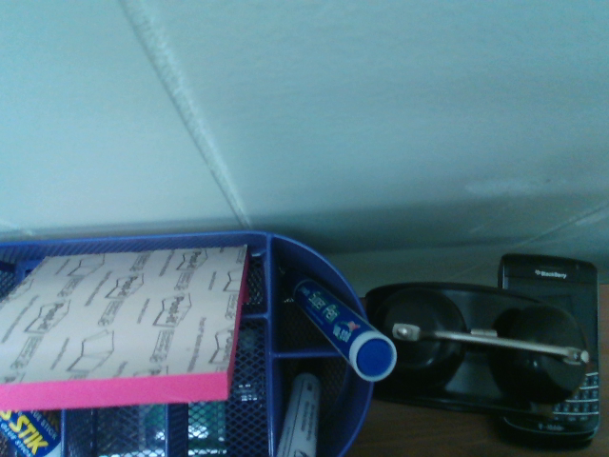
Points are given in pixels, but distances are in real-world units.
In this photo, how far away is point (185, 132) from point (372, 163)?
7.7 cm

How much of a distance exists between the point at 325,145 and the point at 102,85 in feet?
0.265

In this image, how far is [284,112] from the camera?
0.189 m

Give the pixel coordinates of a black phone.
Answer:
(552, 286)

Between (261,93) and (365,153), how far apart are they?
0.060 meters

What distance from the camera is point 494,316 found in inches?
11.37

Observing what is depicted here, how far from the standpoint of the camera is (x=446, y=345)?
0.268 metres

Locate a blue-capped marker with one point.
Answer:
(341, 331)

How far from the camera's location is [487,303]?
0.290 m

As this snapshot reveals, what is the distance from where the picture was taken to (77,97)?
17.4 cm

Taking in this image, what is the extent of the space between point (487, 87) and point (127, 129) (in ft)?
0.386

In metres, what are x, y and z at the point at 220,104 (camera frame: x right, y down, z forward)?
(-0.027, -0.037, 0.181)

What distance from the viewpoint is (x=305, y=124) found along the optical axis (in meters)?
0.197

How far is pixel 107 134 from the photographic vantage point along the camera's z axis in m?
0.196

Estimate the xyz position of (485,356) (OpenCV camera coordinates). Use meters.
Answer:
(0.088, 0.065, 0.283)

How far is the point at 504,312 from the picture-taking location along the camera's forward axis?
29.0 cm
